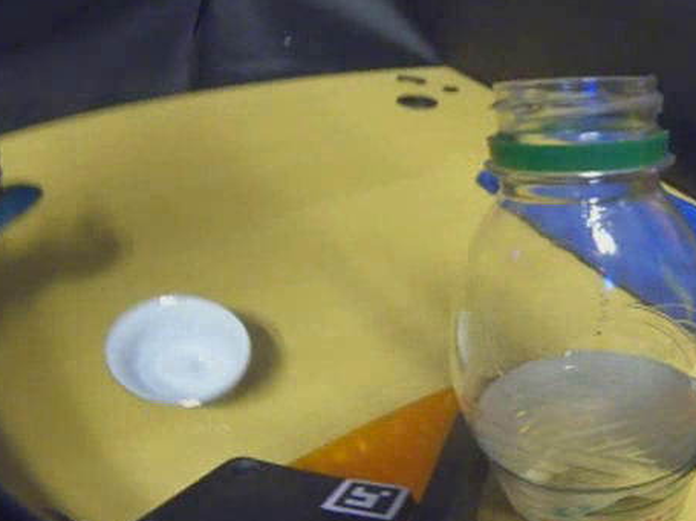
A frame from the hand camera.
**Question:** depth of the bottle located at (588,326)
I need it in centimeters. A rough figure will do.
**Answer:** 8

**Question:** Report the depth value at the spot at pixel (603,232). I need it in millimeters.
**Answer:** 77

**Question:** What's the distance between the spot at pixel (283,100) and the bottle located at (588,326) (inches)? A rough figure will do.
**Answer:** 22

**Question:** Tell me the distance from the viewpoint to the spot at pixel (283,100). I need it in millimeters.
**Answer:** 569

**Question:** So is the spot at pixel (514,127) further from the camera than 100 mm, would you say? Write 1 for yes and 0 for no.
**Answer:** 0

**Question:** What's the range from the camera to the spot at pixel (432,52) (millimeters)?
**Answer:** 601

